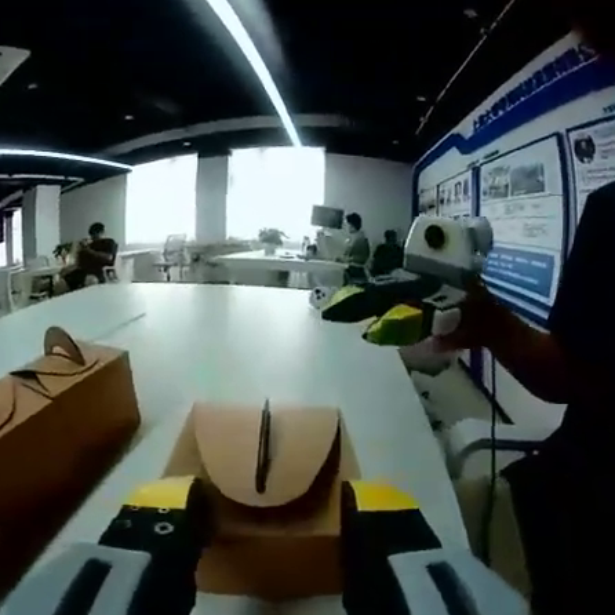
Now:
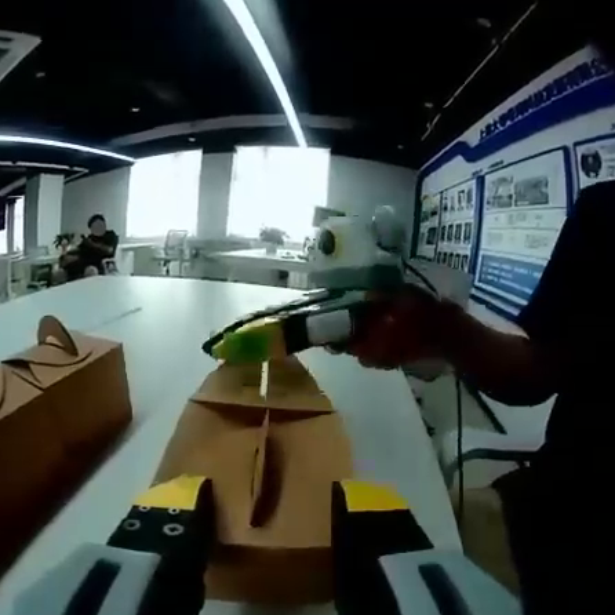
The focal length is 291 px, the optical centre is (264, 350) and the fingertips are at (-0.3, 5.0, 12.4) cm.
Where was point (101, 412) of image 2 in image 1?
[109, 419]
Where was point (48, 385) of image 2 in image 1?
[57, 394]
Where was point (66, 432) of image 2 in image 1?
[76, 439]
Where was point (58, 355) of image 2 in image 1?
[65, 364]
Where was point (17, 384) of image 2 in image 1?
[26, 394]
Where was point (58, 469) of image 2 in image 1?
[68, 476]
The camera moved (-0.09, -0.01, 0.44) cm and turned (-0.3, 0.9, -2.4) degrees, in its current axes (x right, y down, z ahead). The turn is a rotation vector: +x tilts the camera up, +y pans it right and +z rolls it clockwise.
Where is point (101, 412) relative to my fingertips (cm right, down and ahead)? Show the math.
In image 1: (109, 419)
Lens distortion: too large to triangulate
Depth ≈ 23.0 cm
Right of the camera ≈ -14.8 cm
Down from the camera ≈ 5.7 cm
From the fingertips = (right, down, depth) − fingertips = (-14.8, 5.7, 23.0) − (-0.3, 5.0, 12.4) = (-14.5, 0.7, 10.6) cm
Would the fingertips close on that exact spot? no
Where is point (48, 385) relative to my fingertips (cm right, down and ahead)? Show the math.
In image 1: (57, 394)
Lens distortion: too large to triangulate
Depth ≈ 17.0 cm
Right of the camera ≈ -15.8 cm
Down from the camera ≈ 2.6 cm
From the fingertips = (right, down, depth) − fingertips = (-15.8, 2.6, 17.0) − (-0.3, 5.0, 12.4) = (-15.5, -2.4, 4.6) cm
Would the fingertips close on that exact spot? no
